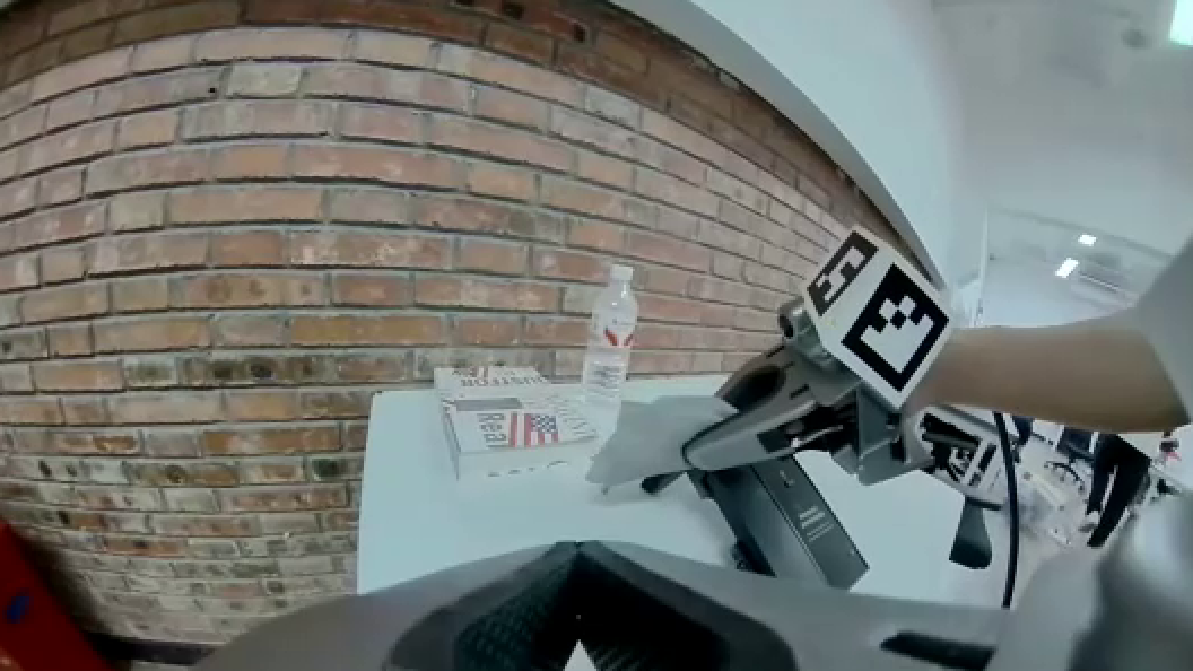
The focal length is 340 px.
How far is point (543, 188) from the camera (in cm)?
50.9
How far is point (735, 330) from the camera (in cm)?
83.6
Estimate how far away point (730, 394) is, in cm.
25.8
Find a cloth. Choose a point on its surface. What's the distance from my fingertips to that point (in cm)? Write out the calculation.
Where the fingertips would meet: pixel (593, 535), depth ≈ 11.0 cm
Cloth: pixel (649, 437), depth ≈ 25.5 cm
Ahead = object depth - fingertip depth = 25.5 - 11.0 = 14.5 cm
Right of the fingertips ≈ 5.3 cm
Down from the fingertips ≈ -0.8 cm
Distance = √(ahead² + right² + down²) = √(14.5² + 5.3² + (-0.8)²) = 15.5 cm
